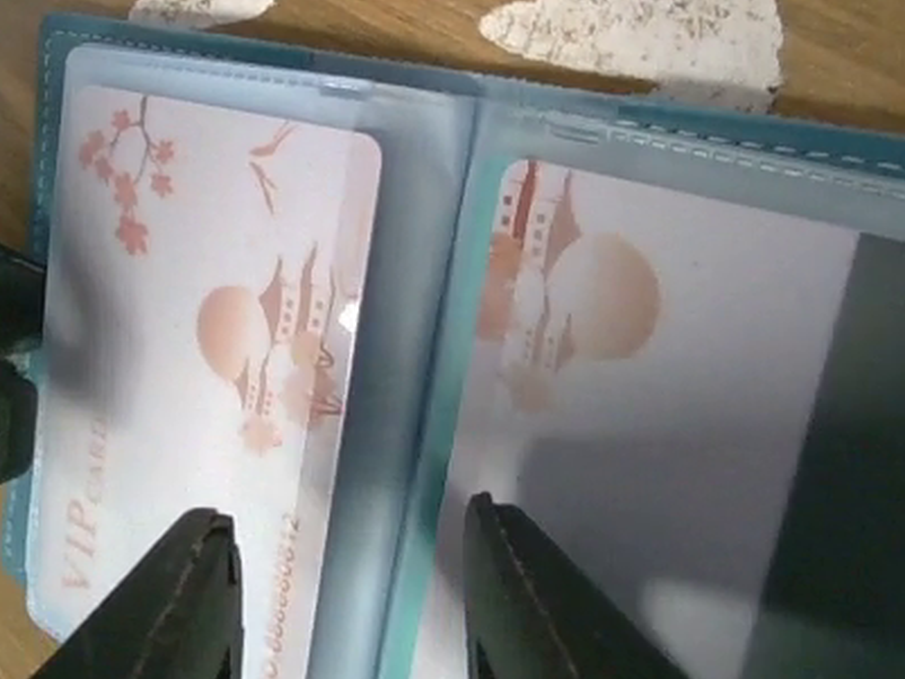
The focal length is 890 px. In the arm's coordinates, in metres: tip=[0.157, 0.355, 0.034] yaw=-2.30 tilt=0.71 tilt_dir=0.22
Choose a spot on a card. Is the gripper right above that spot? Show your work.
Card: at (213, 226)
Spot straight below the gripper: (419, 518)
Error right in the image: about -0.028 m
Error up in the image: about 0.035 m
Image right, in the arm's axes = (cos(yaw), sin(yaw)) = (cos(-2.30), sin(-2.30)) = (-0.666, -0.746)
Image up, in the arm's axes = (-sin(yaw), cos(yaw)) = (0.746, -0.666)
Move = error right * image right + error up * image up = -0.028 * (-0.666, -0.746) + 0.035 * (0.746, -0.666) = (0.045, -0.002) m
Goal = tip + move = (0.157, 0.355) + (0.045, -0.002) = (0.202, 0.353) m
Length of the move = sqrt(0.045^2 + (-0.002)^2) = 0.045 m
Lined up (within 0.02 m)? 0.045 >= 0.02, so no
